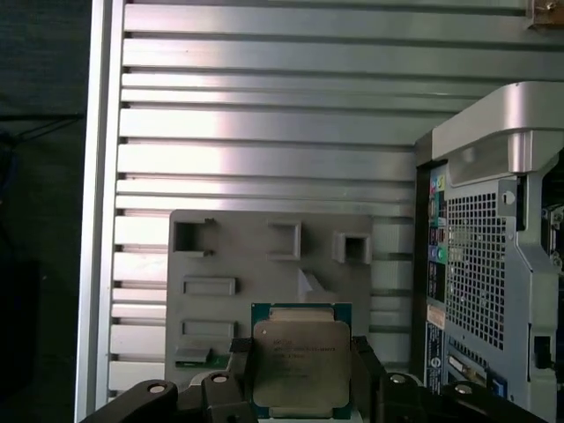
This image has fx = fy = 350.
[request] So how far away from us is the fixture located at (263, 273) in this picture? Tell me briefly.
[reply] The range from the camera to the fixture located at (263, 273) is 37.6 cm.
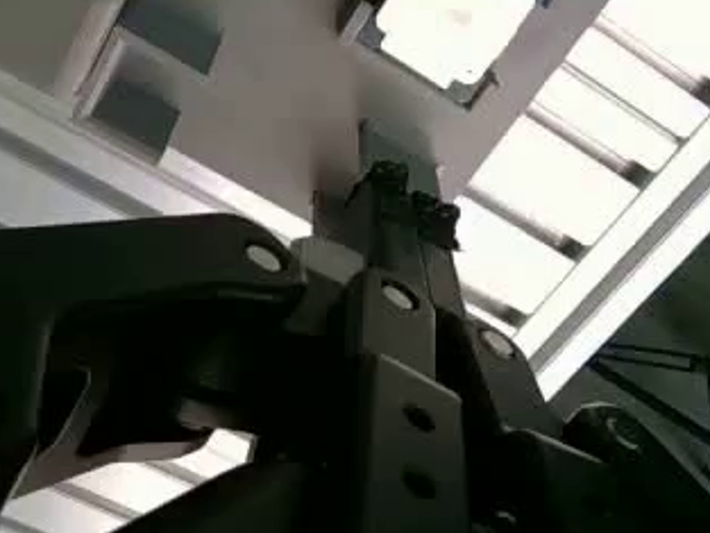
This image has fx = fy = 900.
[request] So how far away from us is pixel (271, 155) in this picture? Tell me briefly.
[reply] The range from the camera to pixel (271, 155) is 34.7 cm.
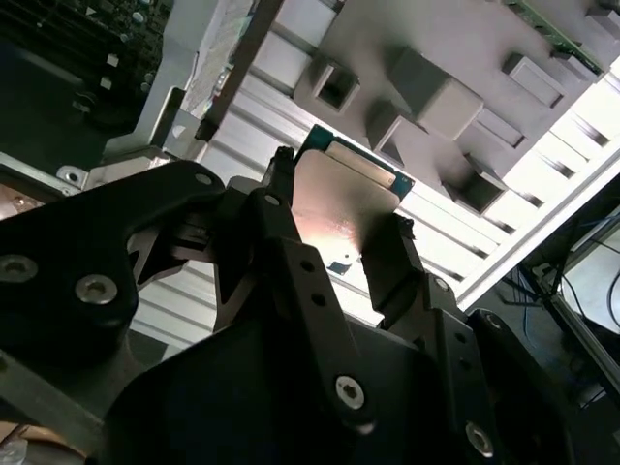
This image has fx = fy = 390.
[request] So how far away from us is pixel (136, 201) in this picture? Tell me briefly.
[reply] The range from the camera to pixel (136, 201) is 8.7 cm.
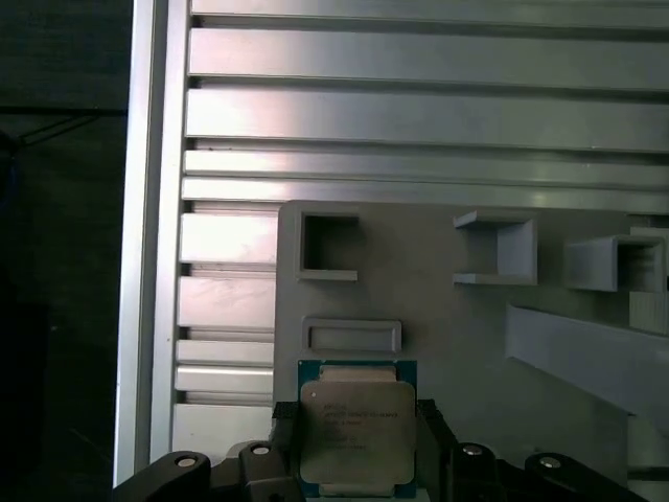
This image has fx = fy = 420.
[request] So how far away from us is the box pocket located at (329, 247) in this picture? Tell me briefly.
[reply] The range from the camera to the box pocket located at (329, 247) is 25.4 cm.
